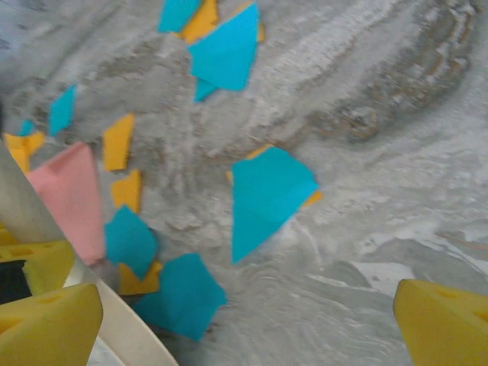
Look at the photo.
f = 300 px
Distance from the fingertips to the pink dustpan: 35.3 centimetres.
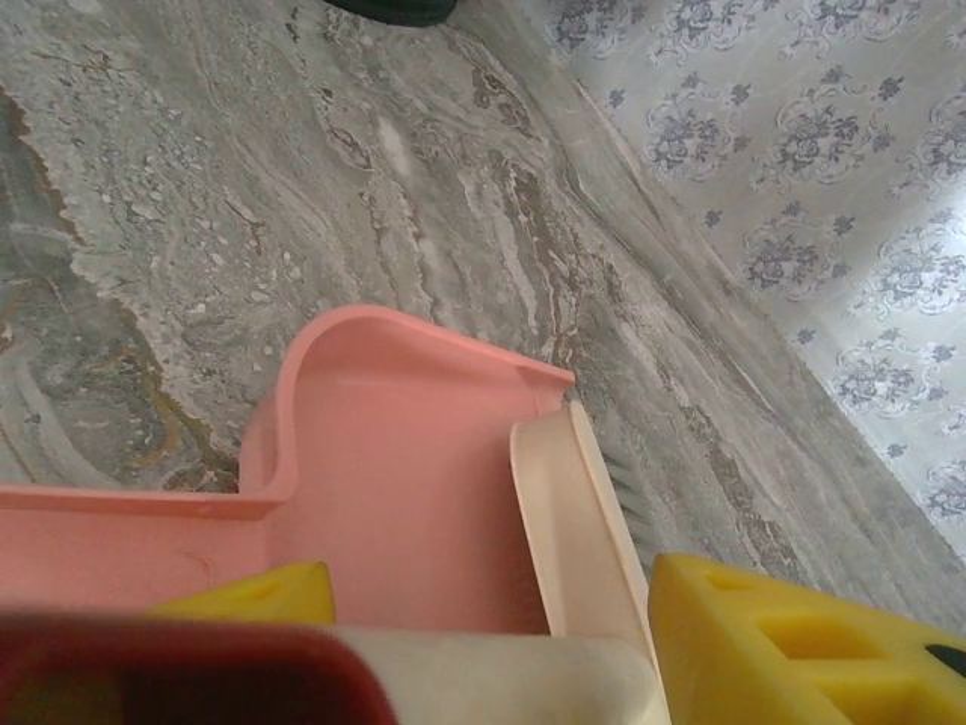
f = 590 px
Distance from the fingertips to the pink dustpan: 8.2 centimetres.
